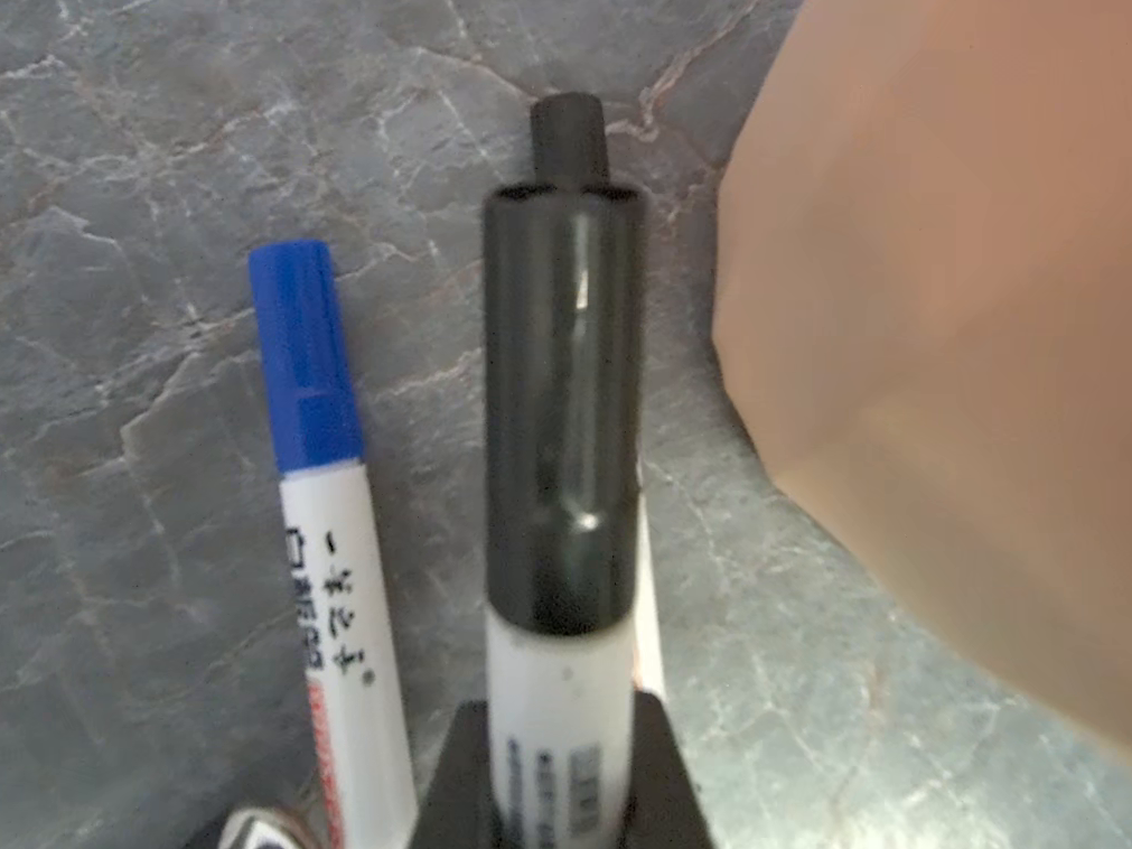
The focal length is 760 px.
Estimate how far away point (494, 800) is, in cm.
7.3
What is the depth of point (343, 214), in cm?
13.5
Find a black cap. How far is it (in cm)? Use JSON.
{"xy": [567, 123], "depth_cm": 13.3}
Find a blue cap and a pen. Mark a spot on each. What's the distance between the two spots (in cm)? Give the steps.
Blue cap: pixel (291, 268), depth ≈ 12.3 cm
Pen: pixel (343, 618), depth ≈ 11.6 cm
Offset in the image plane ≈ 5.2 cm
Depth offset = 12.3 - 11.6 = 0.7 cm
Distance = √(offset in the image plane² + depth offset²) = √(5.2² + 0.7²) = 5.2 cm
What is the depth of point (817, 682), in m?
0.135
